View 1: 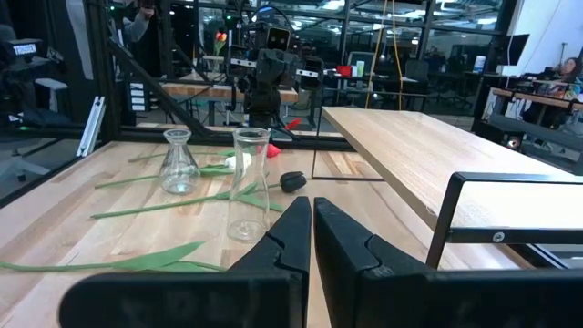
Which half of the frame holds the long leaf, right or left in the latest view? left
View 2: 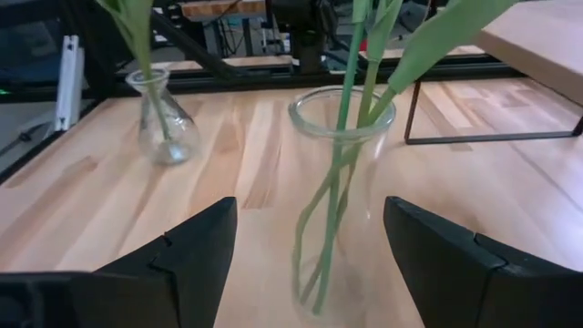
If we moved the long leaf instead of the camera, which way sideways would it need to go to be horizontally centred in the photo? left
